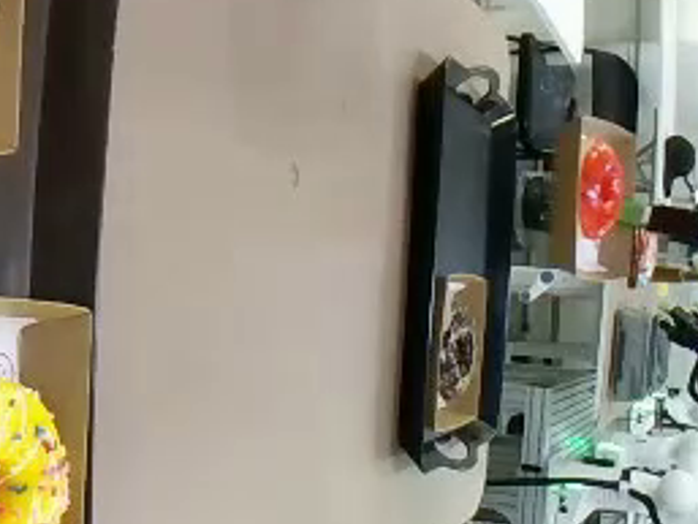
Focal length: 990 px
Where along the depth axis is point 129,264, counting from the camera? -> 50 centimeters or so.
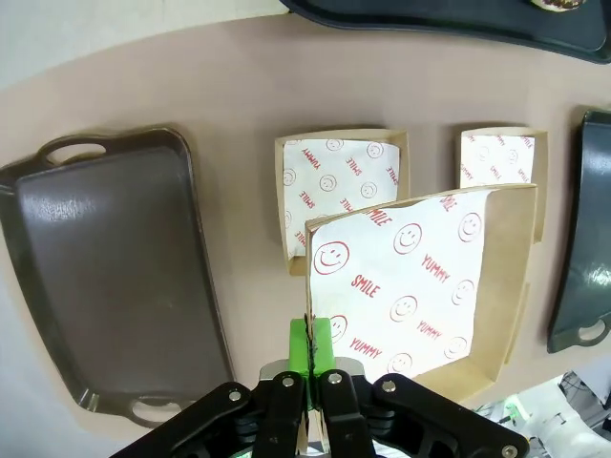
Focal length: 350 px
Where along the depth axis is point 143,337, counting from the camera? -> 40 centimeters or so.
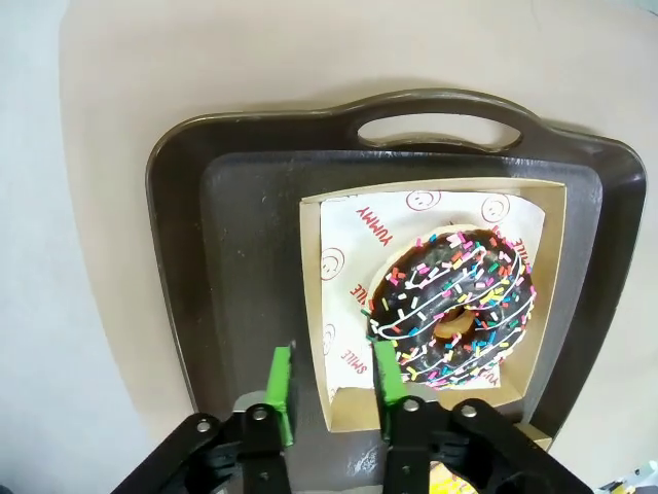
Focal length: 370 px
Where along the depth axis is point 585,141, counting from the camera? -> 16 centimeters or so.
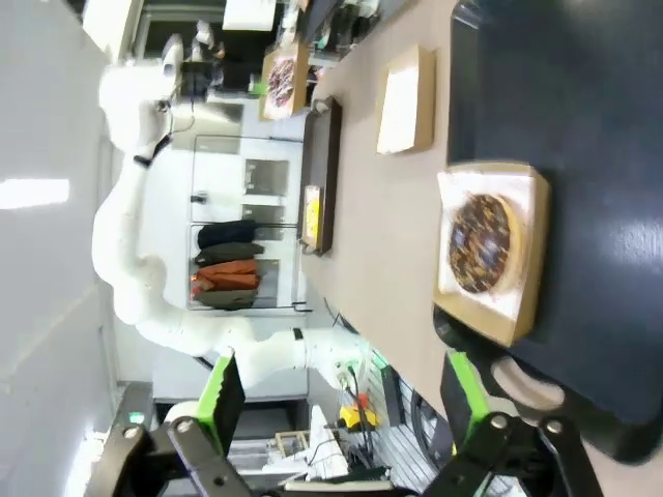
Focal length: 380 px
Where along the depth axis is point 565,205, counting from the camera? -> 26 centimeters or so.
